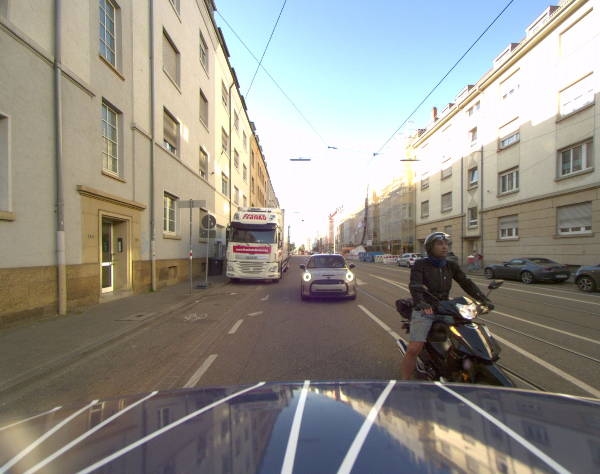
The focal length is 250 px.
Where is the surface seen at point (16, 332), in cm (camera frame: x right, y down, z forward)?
(-528, 179, 480)

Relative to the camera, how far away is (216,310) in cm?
714

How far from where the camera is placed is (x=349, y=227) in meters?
60.8

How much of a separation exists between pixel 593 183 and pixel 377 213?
109 ft

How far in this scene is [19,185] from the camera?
5064 millimetres

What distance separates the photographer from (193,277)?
509 inches

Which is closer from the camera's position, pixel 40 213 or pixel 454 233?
pixel 40 213

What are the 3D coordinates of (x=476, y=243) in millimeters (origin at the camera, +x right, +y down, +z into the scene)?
(15013, 563, 20993)

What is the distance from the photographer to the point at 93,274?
261 inches

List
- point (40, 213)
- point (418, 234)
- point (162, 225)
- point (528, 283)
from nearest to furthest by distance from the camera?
point (40, 213) → point (162, 225) → point (528, 283) → point (418, 234)

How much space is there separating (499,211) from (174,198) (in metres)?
21.1

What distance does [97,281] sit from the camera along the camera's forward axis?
6779 millimetres

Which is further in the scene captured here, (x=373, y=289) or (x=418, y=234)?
(x=418, y=234)

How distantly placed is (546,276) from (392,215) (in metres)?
23.2

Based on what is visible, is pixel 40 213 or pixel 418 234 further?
pixel 418 234

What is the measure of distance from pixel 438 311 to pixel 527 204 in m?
19.0

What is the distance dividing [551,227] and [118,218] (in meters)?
21.0

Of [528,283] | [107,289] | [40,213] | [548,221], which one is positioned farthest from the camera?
[548,221]

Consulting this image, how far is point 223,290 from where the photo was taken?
10.8 meters

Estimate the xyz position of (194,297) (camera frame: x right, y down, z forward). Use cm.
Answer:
(-359, 209, 863)

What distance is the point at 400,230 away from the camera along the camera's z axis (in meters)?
31.0

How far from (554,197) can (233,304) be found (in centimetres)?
1823

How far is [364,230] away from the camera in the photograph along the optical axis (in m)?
45.0
